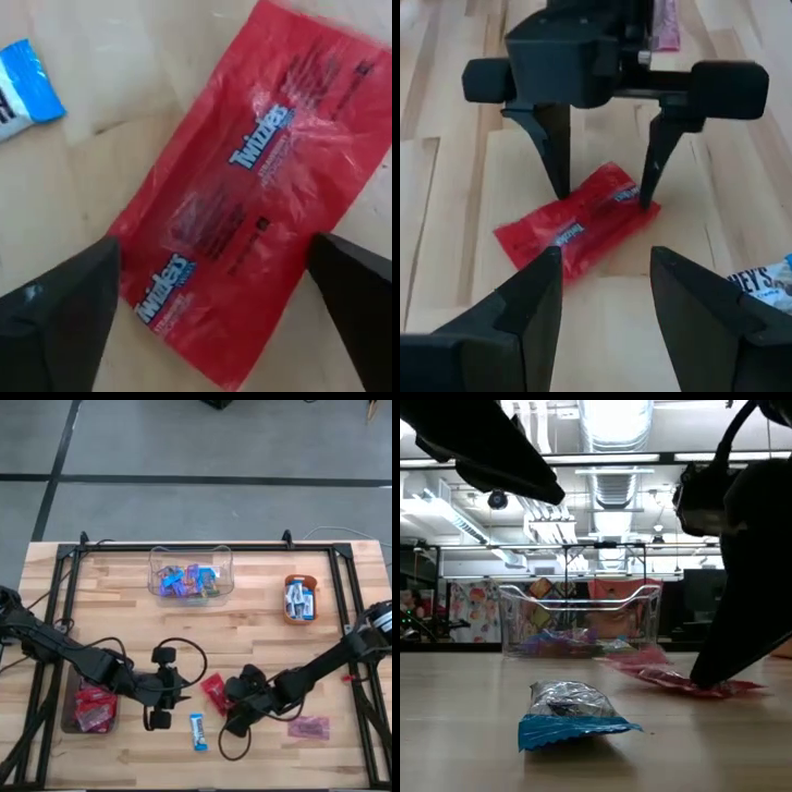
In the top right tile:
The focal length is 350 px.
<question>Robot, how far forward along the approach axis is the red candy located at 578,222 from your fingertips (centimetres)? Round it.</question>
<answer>Approx. 14 cm</answer>
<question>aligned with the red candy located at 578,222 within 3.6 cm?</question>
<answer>No</answer>
